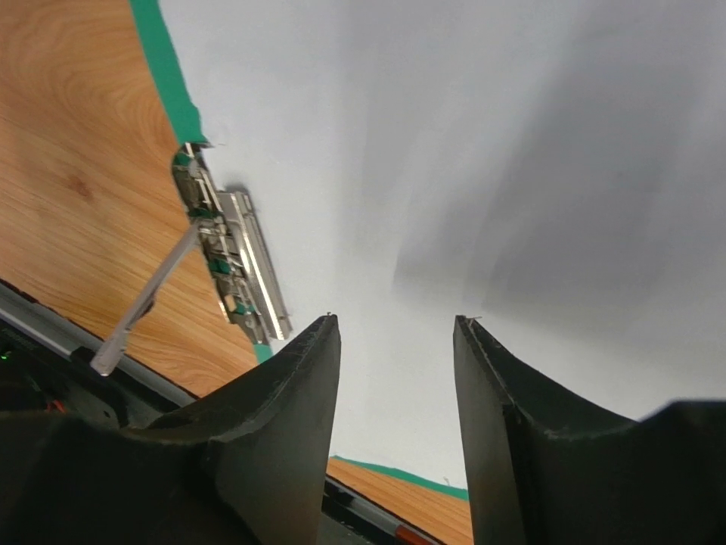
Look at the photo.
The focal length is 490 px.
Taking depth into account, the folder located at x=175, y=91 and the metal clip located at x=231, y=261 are 0.07 metres apart.
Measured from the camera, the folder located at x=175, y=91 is 0.18 metres away.
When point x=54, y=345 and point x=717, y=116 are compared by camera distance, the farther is point x=54, y=345.
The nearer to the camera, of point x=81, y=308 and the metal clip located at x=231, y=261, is the metal clip located at x=231, y=261.
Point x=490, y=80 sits 0.13 metres from the camera.
